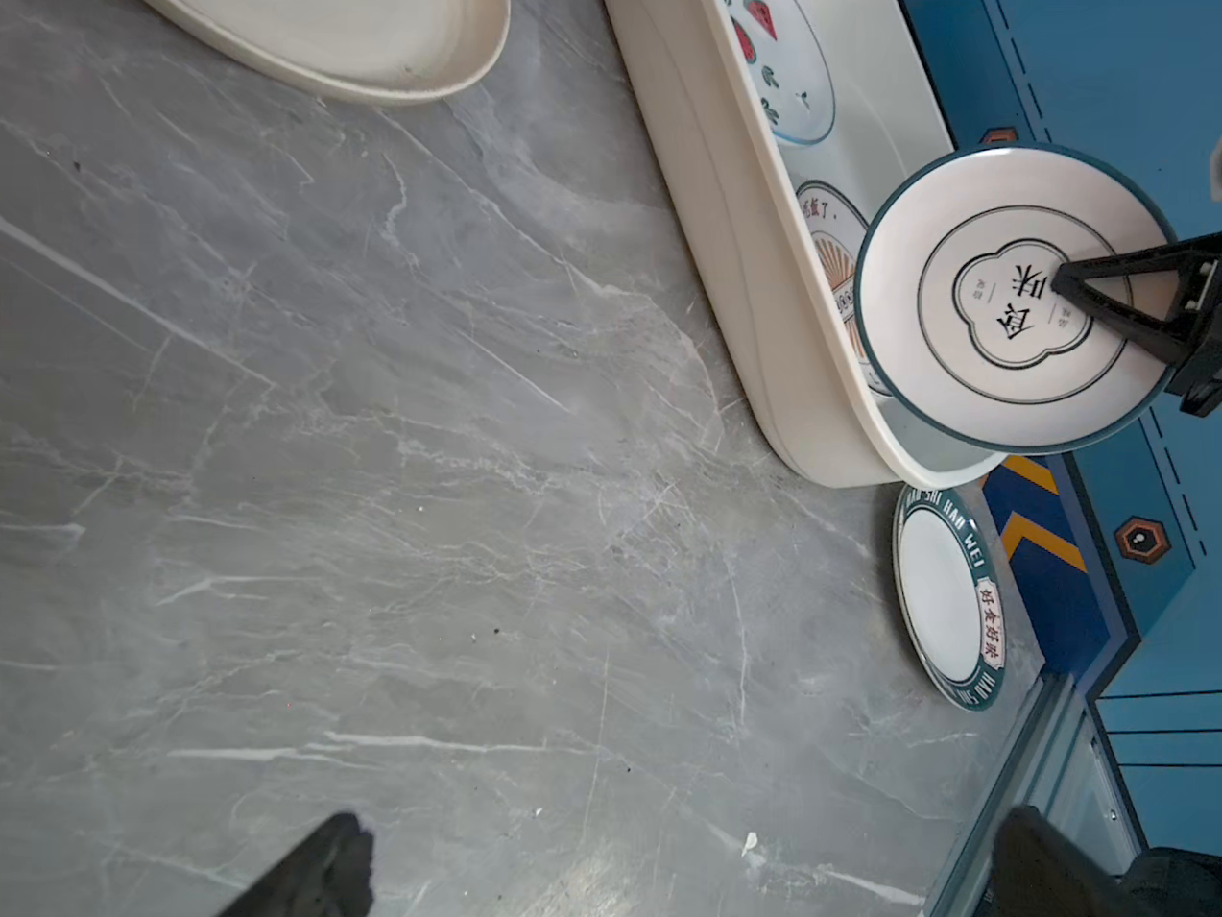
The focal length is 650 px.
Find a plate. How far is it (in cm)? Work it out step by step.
Pixel: (986, 352)
Opposite edges: (1007, 450), (1018, 146)
Apparent size = √((1018 − 1007)² + (450 − 146)²) = 304 px
True size ≈ 16.8 cm
Distance from the camera = focal length × true size / apparent size = 650 × 16.8 / 304 = 35.9 cm
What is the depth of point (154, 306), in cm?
21.3
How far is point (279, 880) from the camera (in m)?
0.074
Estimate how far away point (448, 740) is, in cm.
24.1
